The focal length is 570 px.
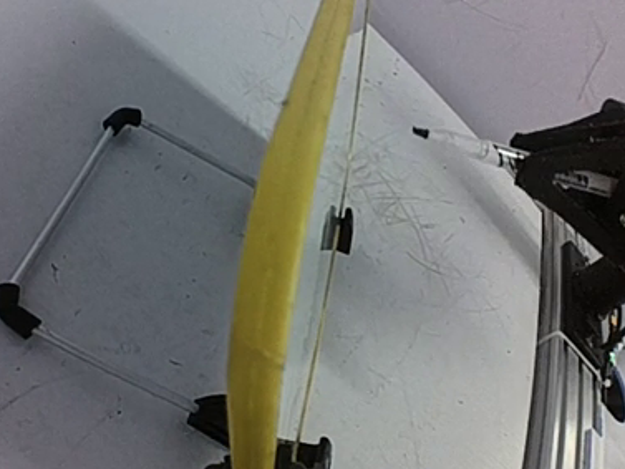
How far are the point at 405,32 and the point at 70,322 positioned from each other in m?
0.65

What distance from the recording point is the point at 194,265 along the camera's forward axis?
301 mm

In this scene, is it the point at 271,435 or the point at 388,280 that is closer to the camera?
the point at 271,435

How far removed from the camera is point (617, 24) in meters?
0.64

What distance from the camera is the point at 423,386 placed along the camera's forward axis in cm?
37.3

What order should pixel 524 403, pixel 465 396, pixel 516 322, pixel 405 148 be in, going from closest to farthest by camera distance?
pixel 465 396, pixel 524 403, pixel 516 322, pixel 405 148

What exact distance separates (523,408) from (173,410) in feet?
1.04

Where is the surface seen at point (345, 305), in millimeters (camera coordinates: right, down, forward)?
(22, 46, 367)

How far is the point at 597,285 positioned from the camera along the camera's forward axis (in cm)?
59.9

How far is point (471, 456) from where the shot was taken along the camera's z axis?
1.201 feet

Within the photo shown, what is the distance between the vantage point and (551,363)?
50.5 cm

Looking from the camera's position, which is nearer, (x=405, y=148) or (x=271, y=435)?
(x=271, y=435)

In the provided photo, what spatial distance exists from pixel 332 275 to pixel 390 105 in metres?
0.29

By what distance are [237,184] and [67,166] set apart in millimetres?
117

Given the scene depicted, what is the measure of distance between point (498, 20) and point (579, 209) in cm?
53.7

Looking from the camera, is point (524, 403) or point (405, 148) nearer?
point (524, 403)

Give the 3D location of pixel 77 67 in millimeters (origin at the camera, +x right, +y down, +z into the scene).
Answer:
(-147, -105, 322)

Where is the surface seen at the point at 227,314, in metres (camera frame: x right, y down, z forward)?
(-0.045, 0.043, 0.298)

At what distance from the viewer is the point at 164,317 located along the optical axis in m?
0.27

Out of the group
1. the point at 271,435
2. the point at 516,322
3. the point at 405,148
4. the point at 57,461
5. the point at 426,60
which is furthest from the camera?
the point at 426,60

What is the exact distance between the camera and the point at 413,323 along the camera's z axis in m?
0.41

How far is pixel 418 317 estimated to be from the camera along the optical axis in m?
0.41

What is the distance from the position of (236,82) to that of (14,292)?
0.27 metres
